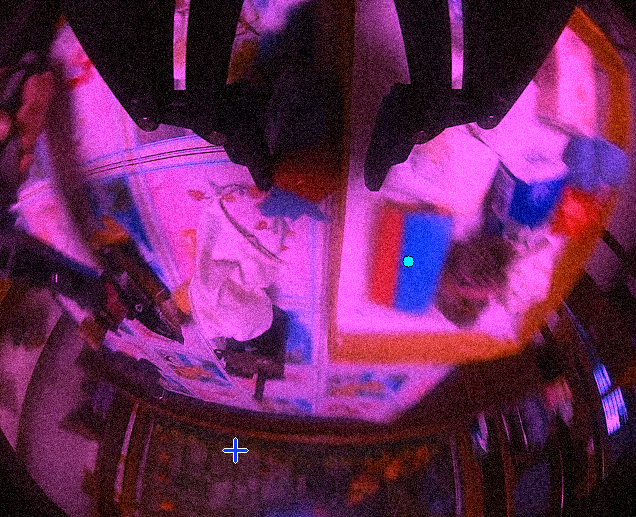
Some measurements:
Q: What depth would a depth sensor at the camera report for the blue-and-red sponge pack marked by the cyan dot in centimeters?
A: about 15.4 centimeters
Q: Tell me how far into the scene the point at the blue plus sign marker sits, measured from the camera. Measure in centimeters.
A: about 90.1 centimeters
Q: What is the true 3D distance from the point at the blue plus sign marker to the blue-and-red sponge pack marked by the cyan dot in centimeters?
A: about 138.2 centimeters
